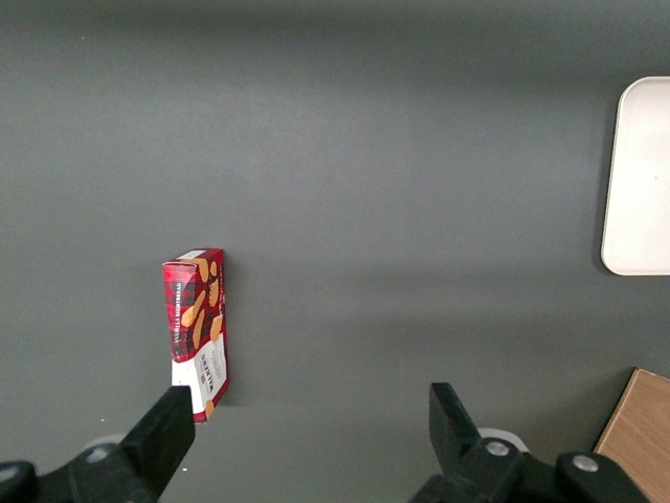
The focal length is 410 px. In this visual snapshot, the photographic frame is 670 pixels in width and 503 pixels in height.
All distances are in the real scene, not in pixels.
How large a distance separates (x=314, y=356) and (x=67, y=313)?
34.2 cm

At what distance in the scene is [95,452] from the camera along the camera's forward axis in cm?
9.7

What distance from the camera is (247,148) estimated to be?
20.52 inches

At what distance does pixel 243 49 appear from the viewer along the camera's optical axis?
1.649ft

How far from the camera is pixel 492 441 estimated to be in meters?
0.10

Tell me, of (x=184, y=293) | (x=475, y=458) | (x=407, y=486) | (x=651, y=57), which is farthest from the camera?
(x=407, y=486)

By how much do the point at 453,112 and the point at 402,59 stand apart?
93 mm

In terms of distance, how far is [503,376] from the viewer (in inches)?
22.72

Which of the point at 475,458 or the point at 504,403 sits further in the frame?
the point at 504,403

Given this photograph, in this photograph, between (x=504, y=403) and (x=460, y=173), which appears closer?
(x=460, y=173)

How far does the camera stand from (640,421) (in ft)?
1.78

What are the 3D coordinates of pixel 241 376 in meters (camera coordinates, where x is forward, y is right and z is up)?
(0.573, -0.137, -0.169)

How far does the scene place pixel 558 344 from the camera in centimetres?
57.0

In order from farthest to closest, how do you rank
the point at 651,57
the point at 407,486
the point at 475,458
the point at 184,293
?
the point at 407,486, the point at 651,57, the point at 184,293, the point at 475,458

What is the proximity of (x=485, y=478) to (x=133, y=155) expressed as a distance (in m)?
0.55

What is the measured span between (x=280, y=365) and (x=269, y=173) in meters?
0.26

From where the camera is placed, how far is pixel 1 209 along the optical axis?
452 millimetres

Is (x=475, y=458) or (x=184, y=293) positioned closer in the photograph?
(x=475, y=458)

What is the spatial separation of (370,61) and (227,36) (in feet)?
0.59

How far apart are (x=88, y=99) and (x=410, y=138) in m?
0.41

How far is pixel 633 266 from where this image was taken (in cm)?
55.2

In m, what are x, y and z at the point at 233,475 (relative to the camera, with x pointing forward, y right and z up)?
(0.595, -0.153, -0.321)

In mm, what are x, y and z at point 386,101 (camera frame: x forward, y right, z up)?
(514, 62, 198)
